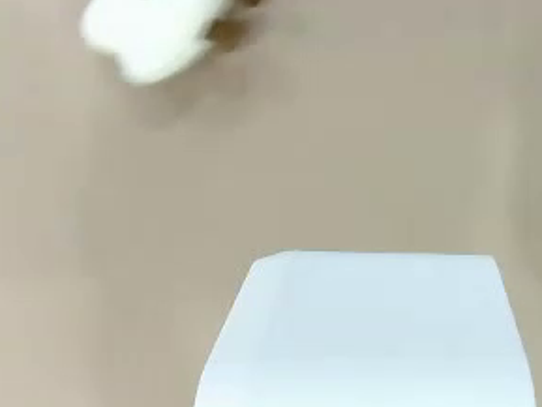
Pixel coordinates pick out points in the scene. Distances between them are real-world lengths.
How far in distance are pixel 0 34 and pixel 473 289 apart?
368 millimetres

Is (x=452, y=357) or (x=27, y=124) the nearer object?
(x=452, y=357)

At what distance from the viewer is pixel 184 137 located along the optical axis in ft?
1.251

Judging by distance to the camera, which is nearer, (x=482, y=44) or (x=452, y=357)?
(x=452, y=357)

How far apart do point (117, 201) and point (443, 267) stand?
0.936 feet

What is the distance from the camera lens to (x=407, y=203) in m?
0.368

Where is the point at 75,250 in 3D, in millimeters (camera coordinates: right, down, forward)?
(-114, 25, 385)

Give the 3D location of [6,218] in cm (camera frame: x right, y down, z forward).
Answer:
(-16.0, 0.6, 39.1)

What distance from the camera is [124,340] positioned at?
15.00 inches

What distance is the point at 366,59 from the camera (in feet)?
1.223

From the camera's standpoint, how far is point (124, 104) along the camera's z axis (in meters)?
0.385

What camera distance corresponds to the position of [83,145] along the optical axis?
1.270 ft

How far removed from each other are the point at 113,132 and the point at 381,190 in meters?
0.157

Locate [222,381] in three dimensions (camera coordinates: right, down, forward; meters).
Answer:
(-0.008, 0.026, 0.097)

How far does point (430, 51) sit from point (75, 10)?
0.691 feet

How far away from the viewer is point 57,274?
1.267 feet

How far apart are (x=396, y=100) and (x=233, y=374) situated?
0.968 feet

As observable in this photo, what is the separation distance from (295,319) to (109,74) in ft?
1.013

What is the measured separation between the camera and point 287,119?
14.79 inches

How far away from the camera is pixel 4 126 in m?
0.393

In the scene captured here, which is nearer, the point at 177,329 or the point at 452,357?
the point at 452,357
